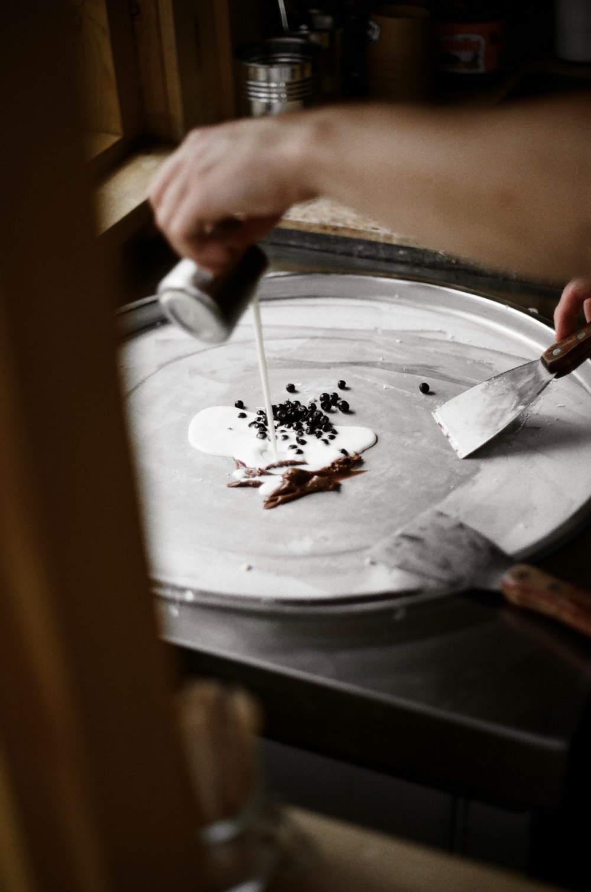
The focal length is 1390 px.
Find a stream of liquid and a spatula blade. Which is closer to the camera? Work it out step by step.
Stream of liquid: at (265, 373), depth ≈ 106.6 cm
Spatula blade: at (444, 555), depth ≈ 93.9 cm
Depths: 93.9 < 106.6
Answer: spatula blade
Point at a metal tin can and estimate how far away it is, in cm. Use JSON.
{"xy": [210, 295], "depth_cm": 87.7}
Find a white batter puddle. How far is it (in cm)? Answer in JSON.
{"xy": [278, 436], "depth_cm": 109.7}
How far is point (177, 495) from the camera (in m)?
1.027
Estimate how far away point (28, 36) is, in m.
0.508
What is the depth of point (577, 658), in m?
0.859
